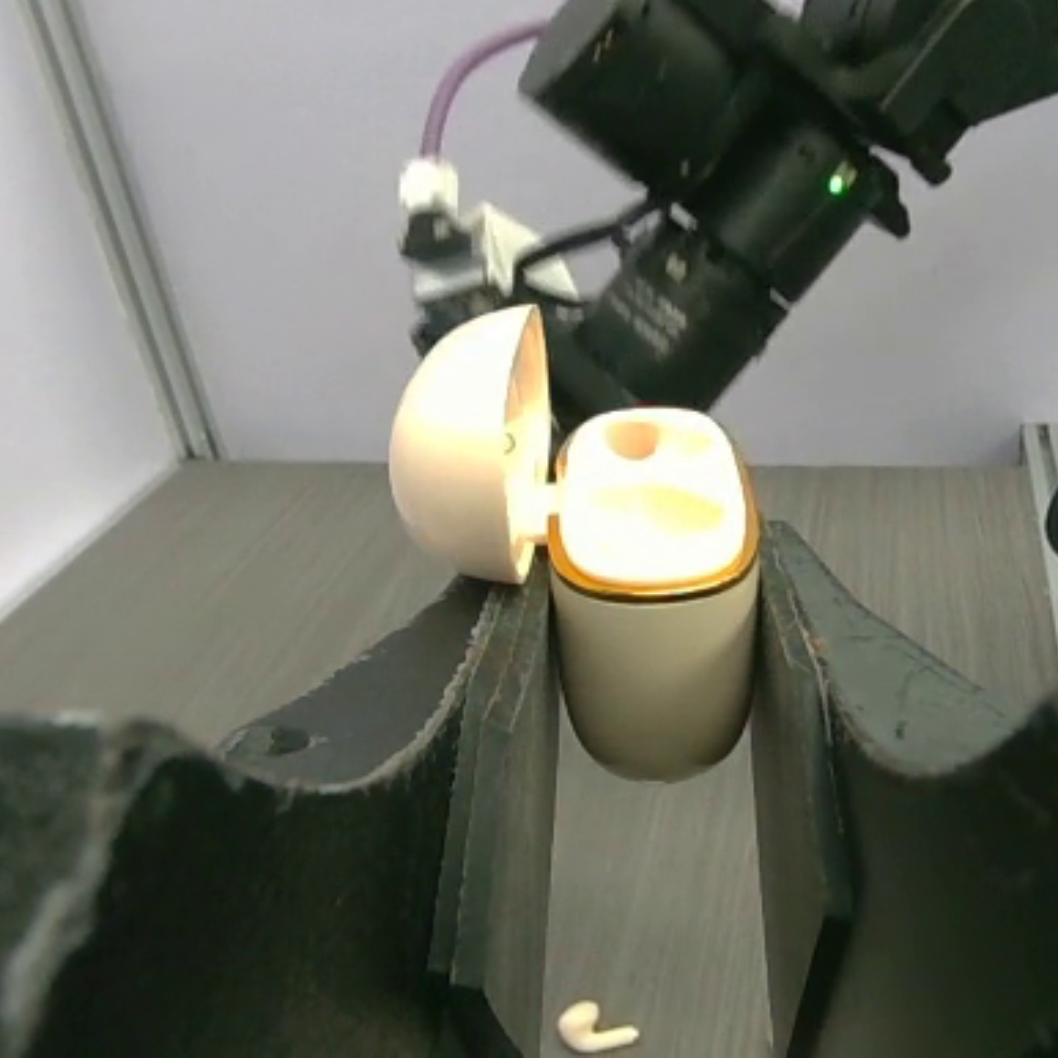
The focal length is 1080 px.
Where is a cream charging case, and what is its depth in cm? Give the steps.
Position in the image: (650, 524)
Endpoints: (447, 338), (750, 706)
Span in pixels = √((750 - 447)² + (706 - 338)²) = 477 px
True span ≈ 5.2 cm
Depth = focal length · true span / span in pixels = 1080 · 5.2 / 477 = 11.8 cm
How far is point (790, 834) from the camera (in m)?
0.092
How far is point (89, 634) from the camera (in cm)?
71.8
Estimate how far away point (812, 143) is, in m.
0.341
